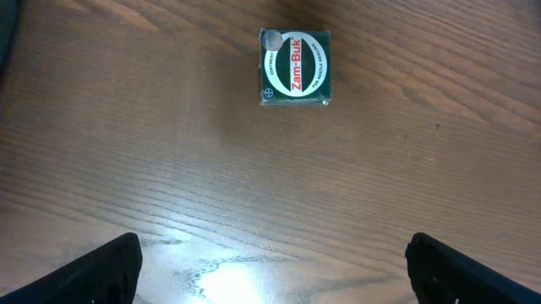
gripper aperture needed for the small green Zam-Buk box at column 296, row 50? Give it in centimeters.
6.2 centimeters
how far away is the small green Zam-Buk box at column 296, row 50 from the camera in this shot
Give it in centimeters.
23.9 centimeters
